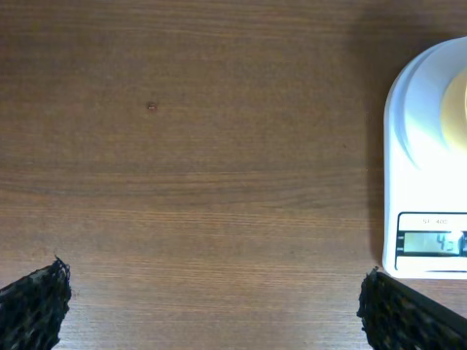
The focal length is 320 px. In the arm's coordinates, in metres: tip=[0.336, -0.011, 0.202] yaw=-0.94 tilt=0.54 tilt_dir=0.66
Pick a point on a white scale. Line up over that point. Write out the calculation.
White scale: pixel (456, 210)
Where the gripper would land: (223, 228)
Offset right in the image ~ 0.212 m
Offset up in the image ~ 0.019 m
Image right, in the arm's axes = (cos(yaw), sin(yaw)) = (cos(-0.94), sin(-0.94)) = (0.590, -0.808)
Image up, in the arm's axes = (-sin(yaw), cos(yaw)) = (0.808, 0.590)
Move = offset right * image right + offset up * image up = 0.212 * (0.590, -0.808) + 0.019 * (0.808, 0.590) = (0.140, -0.160) m
Goal = tip + move = (0.336, -0.011) + (0.140, -0.160) = (0.476, -0.171) m
Distance to move = sqrt(0.140**2 + (-0.160)**2) = 0.213 m
Already lined up (within 0.02 m)? 0.213 >= 0.02, so no
